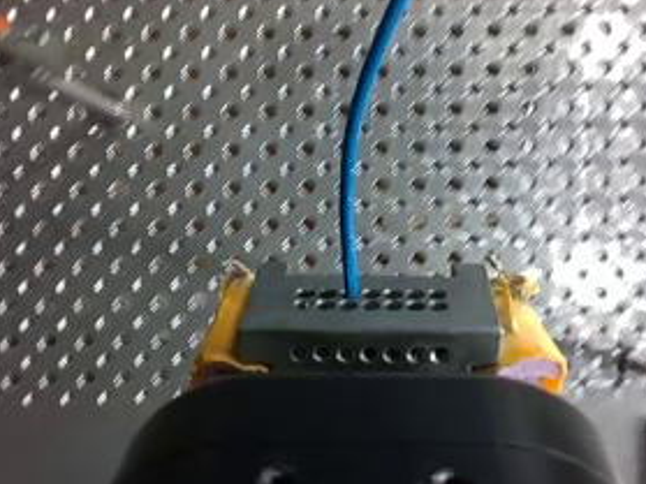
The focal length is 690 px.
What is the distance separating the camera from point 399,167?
0.390 m

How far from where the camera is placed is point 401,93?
385 mm

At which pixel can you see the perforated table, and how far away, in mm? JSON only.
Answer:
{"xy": [54, 260], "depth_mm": 390}

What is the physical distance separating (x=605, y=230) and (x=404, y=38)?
156mm

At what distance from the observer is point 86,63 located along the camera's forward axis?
15.55 inches

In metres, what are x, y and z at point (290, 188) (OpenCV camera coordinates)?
(-0.018, -0.030, 0.392)

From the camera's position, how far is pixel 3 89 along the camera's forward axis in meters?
0.397

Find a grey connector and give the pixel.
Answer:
[366, 304]

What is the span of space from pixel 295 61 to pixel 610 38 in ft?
0.565

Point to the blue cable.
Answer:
[353, 135]

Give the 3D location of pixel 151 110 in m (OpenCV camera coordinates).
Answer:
(-0.094, -0.073, 0.397)

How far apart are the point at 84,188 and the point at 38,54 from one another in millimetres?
76

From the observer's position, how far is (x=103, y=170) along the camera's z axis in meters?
0.395

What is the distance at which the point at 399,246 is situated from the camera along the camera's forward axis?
1.291ft

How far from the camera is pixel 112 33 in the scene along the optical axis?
0.396 m

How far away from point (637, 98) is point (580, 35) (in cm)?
4.7

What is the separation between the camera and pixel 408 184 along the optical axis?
388 millimetres
